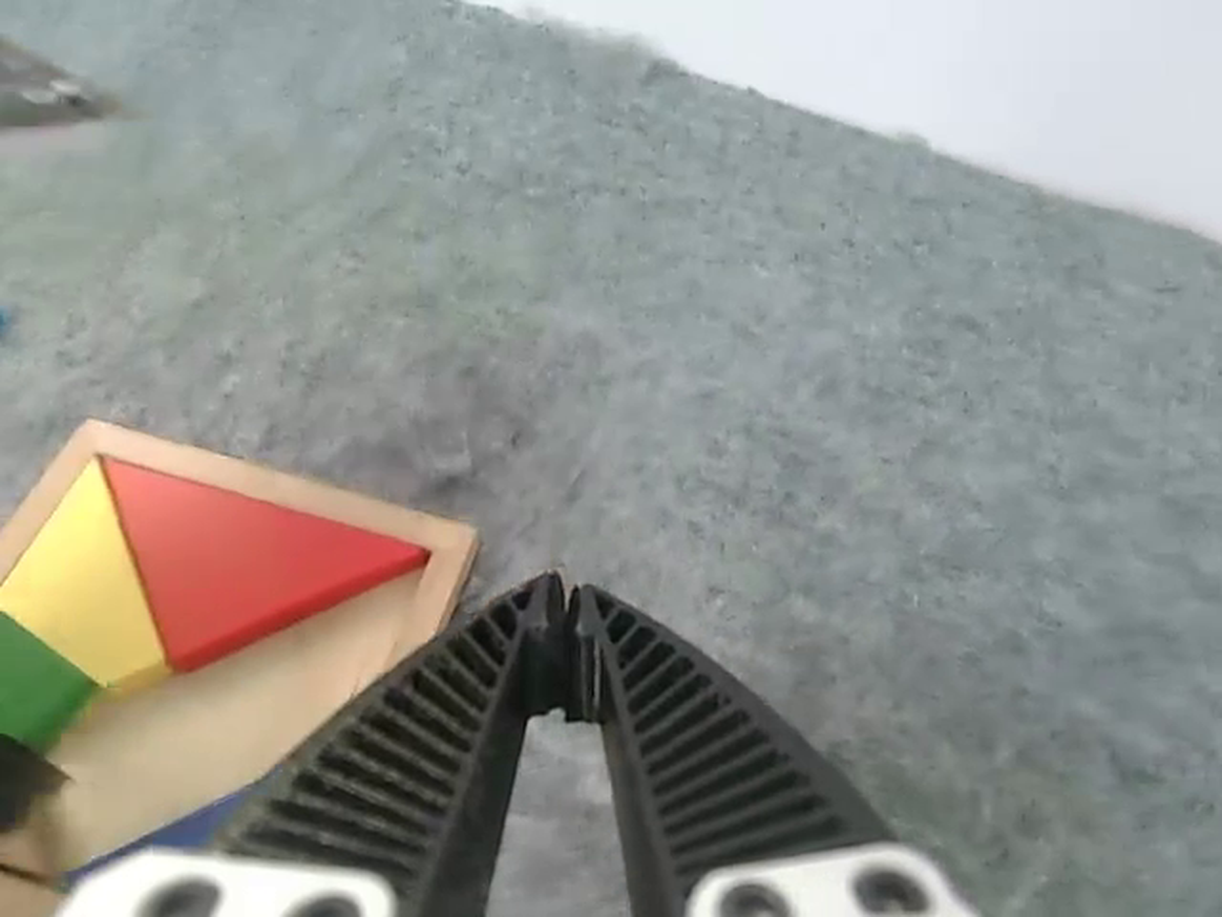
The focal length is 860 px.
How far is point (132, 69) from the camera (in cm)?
34.3
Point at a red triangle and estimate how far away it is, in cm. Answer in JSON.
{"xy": [235, 568], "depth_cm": 23.3}
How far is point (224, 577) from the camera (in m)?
0.231
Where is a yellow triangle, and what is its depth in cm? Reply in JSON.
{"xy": [73, 593], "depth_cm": 22.5}
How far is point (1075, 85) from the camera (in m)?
0.338
